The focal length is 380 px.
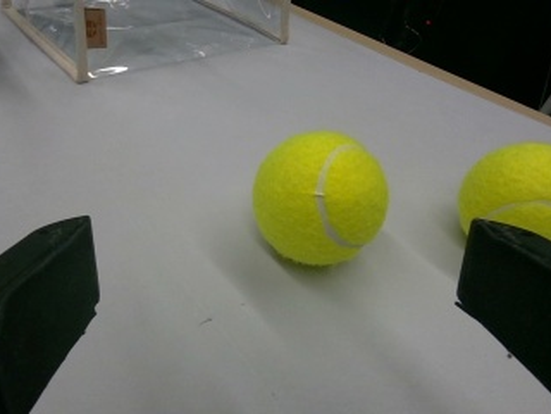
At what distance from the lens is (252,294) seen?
0.603 feet

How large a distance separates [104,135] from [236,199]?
4.41 inches

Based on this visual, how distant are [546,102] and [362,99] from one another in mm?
1414

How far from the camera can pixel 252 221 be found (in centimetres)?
22.0

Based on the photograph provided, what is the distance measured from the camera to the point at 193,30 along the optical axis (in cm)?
43.6

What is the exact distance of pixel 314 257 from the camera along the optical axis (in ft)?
0.578

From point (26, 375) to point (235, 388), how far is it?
10.4 cm

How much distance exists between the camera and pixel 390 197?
258 mm

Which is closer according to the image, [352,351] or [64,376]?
[64,376]

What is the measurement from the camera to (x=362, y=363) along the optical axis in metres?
0.167

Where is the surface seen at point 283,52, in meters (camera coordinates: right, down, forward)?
(0.008, -0.175, 0.425)

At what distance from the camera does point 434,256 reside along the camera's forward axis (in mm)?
224

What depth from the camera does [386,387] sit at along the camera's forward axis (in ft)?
0.530

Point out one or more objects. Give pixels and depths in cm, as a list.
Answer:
- bag (140,26): 42.1 cm

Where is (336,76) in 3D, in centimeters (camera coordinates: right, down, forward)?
(6.3, -13.5, 39.4)

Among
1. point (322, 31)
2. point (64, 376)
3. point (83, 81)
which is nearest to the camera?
point (64, 376)

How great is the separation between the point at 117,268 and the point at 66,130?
5.30 inches

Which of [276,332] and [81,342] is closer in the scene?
[81,342]
